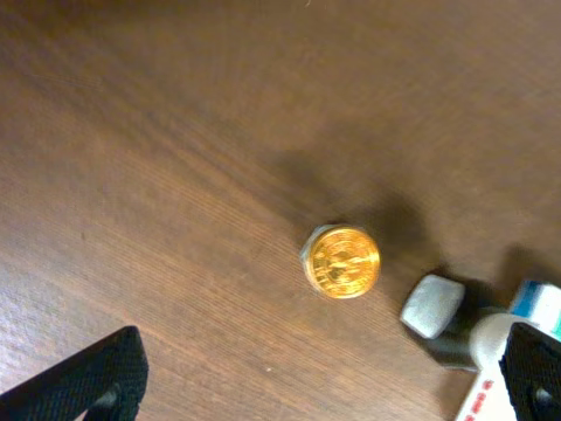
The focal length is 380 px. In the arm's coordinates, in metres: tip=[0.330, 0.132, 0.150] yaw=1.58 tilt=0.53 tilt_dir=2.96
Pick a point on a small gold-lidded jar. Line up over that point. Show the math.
Small gold-lidded jar: at (341, 250)
Going straight down, the gripper lands at: (299, 276)
Error right in the image: about 0.020 m
Error up in the image: about 0.020 m
Image right, in the arm's axes = (cos(yaw), sin(yaw)) = (cos(1.58), sin(1.58)) = (-0.009, 1.000)
Image up, in the arm's axes = (-sin(yaw), cos(yaw)) = (-1.000, -0.009)
Move = error right * image right + error up * image up = 0.020 * (-0.009, 1.000) + 0.020 * (-1.000, -0.009) = (-0.020, 0.020) m
Target = tip + move = (0.330, 0.132) + (-0.020, 0.020) = (0.310, 0.152) m
Distance to move = sqrt((-0.020)^2 + 0.020^2) = 0.028 m
Lined up already (within 0.02 m)? 0.028 >= 0.02, so no
